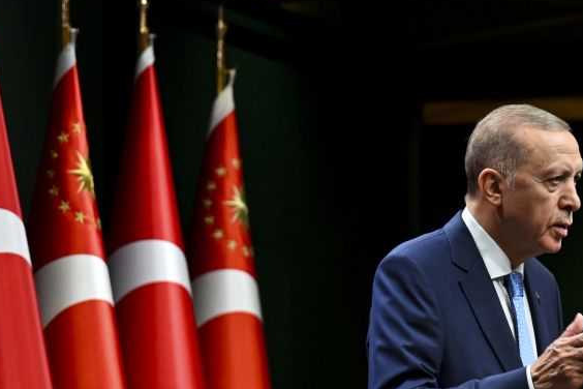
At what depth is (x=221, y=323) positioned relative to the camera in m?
8.42

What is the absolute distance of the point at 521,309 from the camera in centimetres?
554

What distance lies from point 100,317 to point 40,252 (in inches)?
8.1

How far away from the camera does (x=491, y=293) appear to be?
214 inches

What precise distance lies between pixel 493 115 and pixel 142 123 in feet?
8.51

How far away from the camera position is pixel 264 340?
911 cm

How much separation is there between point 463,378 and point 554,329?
48cm

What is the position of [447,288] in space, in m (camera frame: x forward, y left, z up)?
(5.38, -0.24, -0.14)

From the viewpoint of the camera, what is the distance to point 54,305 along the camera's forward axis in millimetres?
7482

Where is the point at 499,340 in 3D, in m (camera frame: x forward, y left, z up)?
(5.41, -0.32, -0.23)

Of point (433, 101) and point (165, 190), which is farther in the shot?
point (433, 101)

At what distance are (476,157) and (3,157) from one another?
1.84 m

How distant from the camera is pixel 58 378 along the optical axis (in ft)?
24.4

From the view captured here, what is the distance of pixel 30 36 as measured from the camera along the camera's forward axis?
8354 millimetres

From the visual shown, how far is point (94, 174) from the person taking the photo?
8.90 meters

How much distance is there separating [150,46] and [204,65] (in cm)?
125

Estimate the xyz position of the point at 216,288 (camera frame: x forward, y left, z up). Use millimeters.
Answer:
(8460, 181, -226)

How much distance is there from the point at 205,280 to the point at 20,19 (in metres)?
0.78

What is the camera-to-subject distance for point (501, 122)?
5.48 m
